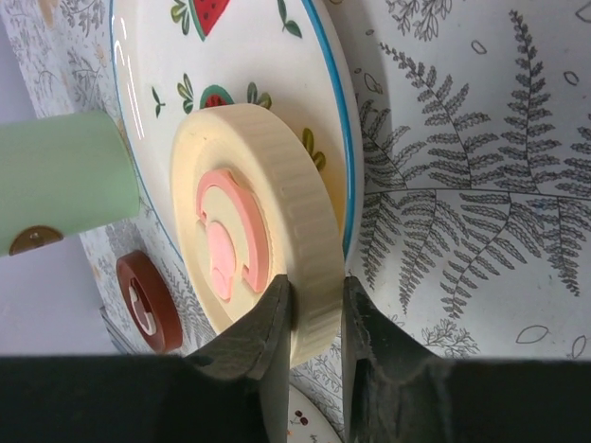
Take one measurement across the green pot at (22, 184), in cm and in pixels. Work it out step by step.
Physical size ≈ 9.9 cm
Edge pixels: (11, 124), (29, 249)
Apparent size = √((29 − 11)² + (249 − 124)²) = 126 px
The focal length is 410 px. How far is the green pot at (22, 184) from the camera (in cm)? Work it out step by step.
Distance = focal length × physical size / apparent size = 410 × 9.9 / 126 = 32.2 cm
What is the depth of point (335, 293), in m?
0.141
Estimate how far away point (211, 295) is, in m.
0.210
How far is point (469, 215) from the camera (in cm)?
13.2
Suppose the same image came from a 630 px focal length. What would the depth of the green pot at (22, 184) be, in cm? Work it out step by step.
Distance = focal length × physical size / apparent size = 630 × 9.9 / 126 = 49.5 cm
